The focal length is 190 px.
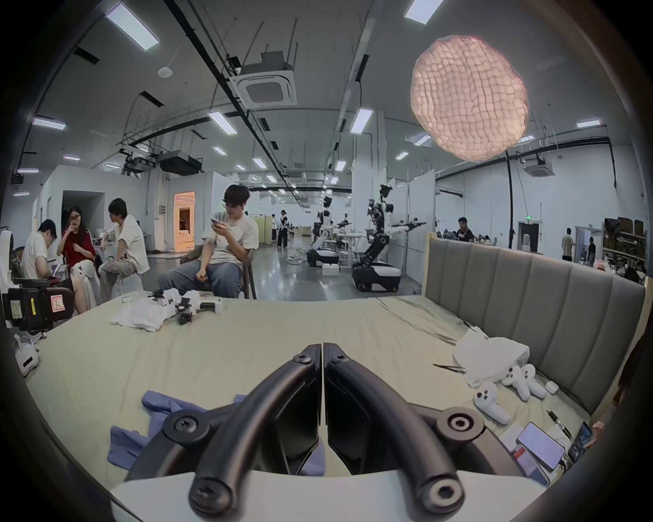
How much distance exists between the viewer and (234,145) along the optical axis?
5990 mm

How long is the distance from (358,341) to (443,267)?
24.17 inches

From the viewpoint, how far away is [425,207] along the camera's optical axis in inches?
103.67

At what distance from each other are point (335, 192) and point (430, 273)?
6.939 meters

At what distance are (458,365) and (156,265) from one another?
6.128m

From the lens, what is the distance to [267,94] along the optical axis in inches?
96.62

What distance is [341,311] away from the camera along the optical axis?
91.0cm

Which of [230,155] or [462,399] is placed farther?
[230,155]

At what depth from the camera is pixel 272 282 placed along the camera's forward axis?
311.9 cm

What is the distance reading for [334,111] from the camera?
16.864 feet

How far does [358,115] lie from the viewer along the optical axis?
339.9 cm

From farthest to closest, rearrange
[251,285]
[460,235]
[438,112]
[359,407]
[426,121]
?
[460,235]
[251,285]
[426,121]
[438,112]
[359,407]

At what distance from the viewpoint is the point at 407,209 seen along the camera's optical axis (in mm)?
3291

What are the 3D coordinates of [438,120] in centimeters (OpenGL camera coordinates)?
(74.3, 93.5, -91.7)

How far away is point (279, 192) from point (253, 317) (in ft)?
24.490

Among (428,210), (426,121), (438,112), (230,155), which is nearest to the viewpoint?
(438,112)

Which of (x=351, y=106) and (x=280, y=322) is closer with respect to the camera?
(x=280, y=322)

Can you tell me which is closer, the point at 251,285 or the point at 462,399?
the point at 462,399

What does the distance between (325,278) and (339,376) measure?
3318mm

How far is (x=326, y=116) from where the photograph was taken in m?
5.342

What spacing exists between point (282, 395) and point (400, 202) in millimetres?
3992

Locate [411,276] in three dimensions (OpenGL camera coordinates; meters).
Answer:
(1.497, -0.257, -3.219)

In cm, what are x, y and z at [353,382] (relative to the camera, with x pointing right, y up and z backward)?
(1.1, -5.0, -6.9)
